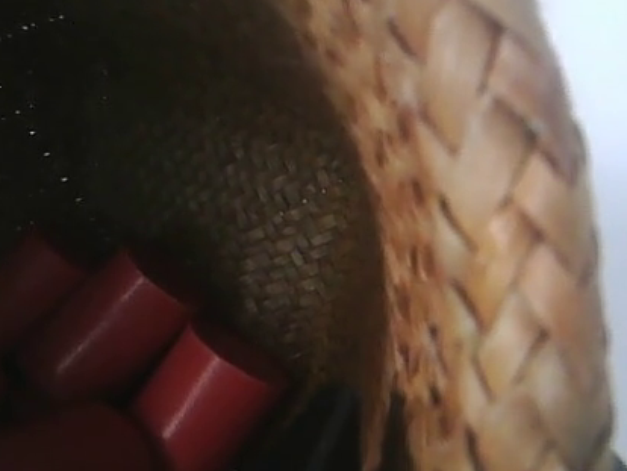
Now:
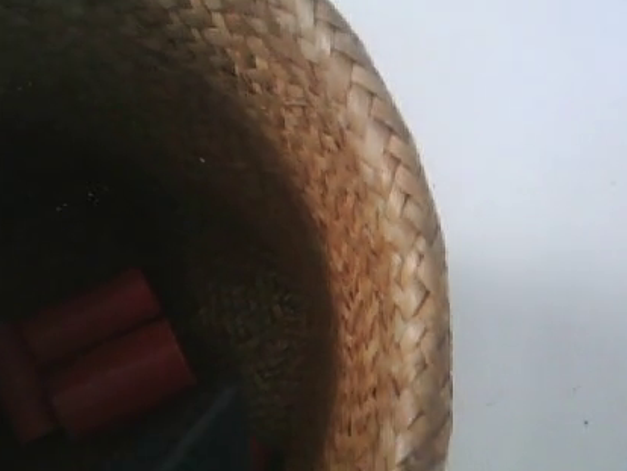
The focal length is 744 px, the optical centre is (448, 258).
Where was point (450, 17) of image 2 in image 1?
out of view
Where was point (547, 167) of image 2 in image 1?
out of view
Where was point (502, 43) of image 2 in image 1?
out of view
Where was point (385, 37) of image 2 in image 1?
out of view
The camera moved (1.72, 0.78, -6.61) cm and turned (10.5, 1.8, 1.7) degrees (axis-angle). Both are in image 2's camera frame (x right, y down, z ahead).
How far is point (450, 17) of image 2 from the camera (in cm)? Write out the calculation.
Match in image 1: out of view, so can't triangulate
Depth ≈ 46.5 cm
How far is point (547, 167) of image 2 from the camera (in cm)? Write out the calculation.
Match in image 1: out of view, so can't triangulate
Depth ≈ 44.8 cm
